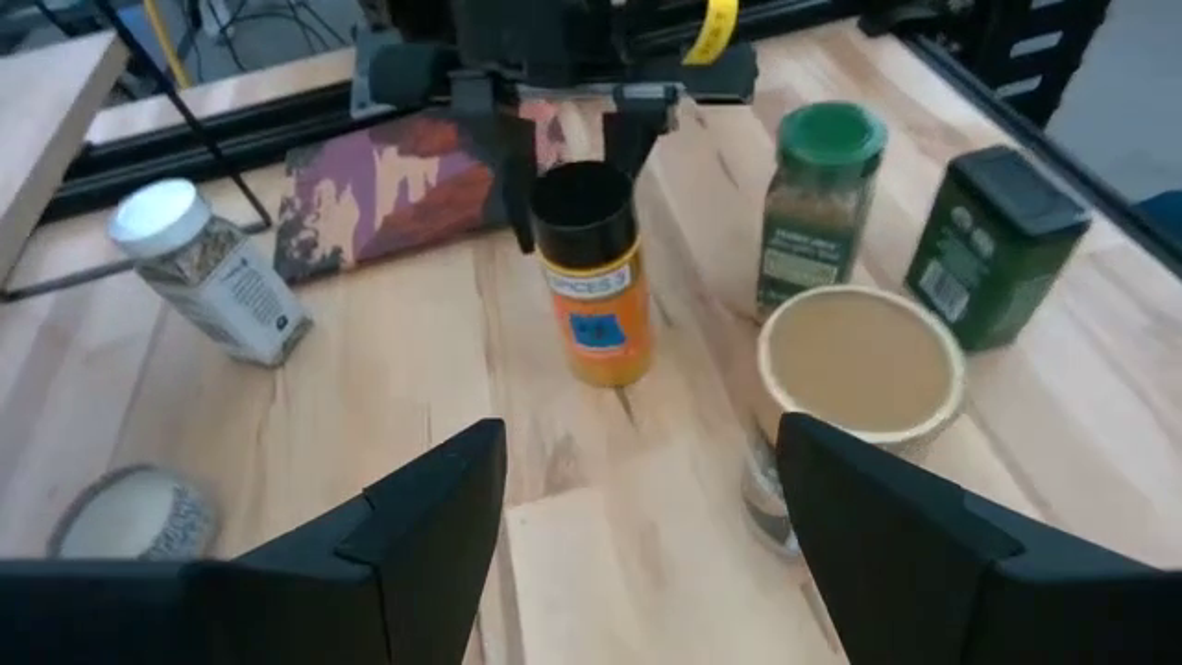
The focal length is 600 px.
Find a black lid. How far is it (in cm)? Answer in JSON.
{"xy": [994, 169], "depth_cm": 25.8}
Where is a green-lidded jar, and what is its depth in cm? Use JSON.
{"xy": [832, 141], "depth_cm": 24.8}
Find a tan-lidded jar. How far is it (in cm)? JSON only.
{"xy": [859, 353], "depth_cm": 18.5}
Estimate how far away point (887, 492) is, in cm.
7.4
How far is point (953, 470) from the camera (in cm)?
26.4
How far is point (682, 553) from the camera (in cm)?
25.9
